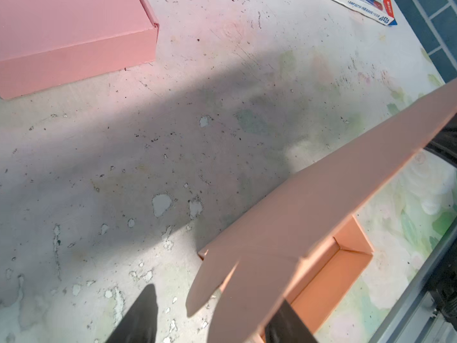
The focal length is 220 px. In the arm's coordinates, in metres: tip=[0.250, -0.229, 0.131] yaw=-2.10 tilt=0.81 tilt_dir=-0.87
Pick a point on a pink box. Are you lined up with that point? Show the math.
Pink box: at (48, 14)
Going straight down, the gripper lands at: (162, 263)
Offset right in the image ≈ -0.113 m
Offset up in the image ≈ 0.192 m
Image right, in the arm's axes = (cos(yaw), sin(yaw)) = (cos(-2.10), sin(-2.10)) = (-0.505, -0.863)
Image up, in the arm's axes = (-sin(yaw), cos(yaw)) = (0.863, -0.505)
Move = offset right × image right + offset up × image up = -0.113 × (-0.505, -0.863) + 0.192 × (0.863, -0.505) = (0.223, 0.001) m
Target = tip + move = (0.250, -0.229) + (0.223, 0.001) = (0.473, -0.228) m
Length of the move = √(0.223² + 0.001²) = 0.223 m
Lined up (within 0.02 m)? 0.223 ≥ 0.02, so no
